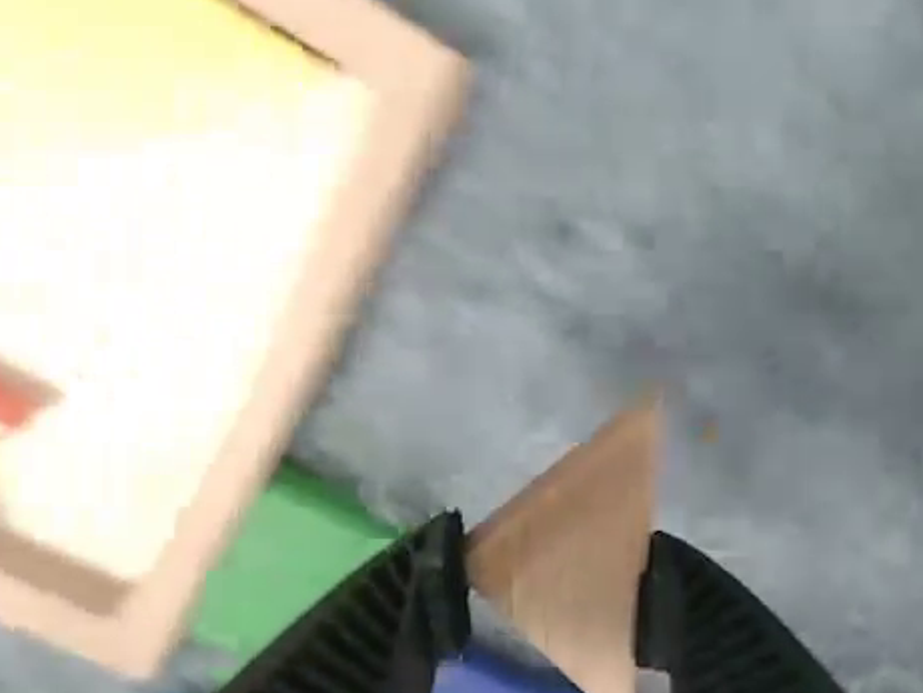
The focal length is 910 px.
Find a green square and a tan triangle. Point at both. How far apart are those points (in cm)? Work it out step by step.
Green square: at (289, 553), depth ≈ 15.3 cm
Tan triangle: at (577, 533), depth ≈ 11.7 cm
Gap across the image ≈ 4.8 cm
Depth gap = 15.3 - 11.7 = 3.6 cm
Total distance = √(gap across the image² + depth gap²) = √(4.8² + 3.6²) = 6.0 cm
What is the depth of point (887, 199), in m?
0.14
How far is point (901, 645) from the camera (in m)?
0.17
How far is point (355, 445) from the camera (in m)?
0.15
